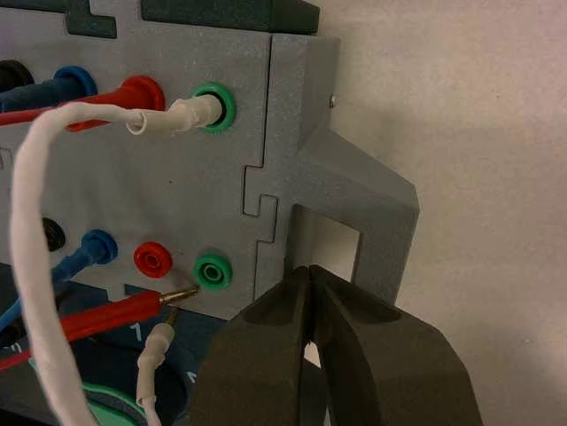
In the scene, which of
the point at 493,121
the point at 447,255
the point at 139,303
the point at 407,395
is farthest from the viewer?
the point at 447,255

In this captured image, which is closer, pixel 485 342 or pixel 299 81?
pixel 299 81

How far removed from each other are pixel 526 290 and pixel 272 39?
0.15 metres

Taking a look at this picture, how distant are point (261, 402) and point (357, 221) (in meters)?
0.06

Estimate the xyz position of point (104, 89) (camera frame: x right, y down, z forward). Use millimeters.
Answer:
(-53, -37, 112)

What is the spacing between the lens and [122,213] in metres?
0.13

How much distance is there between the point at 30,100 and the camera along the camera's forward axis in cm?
9.7

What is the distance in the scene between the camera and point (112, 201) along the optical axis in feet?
0.42

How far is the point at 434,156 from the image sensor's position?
0.502ft

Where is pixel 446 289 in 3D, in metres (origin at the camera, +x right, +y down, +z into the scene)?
(0.076, 0.036, 0.175)

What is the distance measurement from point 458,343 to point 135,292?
0.15 meters

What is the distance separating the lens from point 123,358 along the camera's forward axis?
0.16 metres

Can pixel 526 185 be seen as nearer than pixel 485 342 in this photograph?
Yes

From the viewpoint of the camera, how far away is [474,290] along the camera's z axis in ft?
0.56

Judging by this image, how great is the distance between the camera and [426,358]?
7.2cm

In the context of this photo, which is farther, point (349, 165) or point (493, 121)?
point (493, 121)

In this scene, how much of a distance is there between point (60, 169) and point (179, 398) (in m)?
0.10

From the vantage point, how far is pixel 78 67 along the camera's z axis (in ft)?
0.36

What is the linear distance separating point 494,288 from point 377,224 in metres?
0.10

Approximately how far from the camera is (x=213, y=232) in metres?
0.12

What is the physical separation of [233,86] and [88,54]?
45 millimetres

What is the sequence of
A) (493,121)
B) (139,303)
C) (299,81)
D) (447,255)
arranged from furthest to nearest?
(447,255) > (493,121) > (139,303) > (299,81)

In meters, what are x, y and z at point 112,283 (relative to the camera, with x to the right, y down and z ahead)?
(-0.066, 0.028, 0.146)
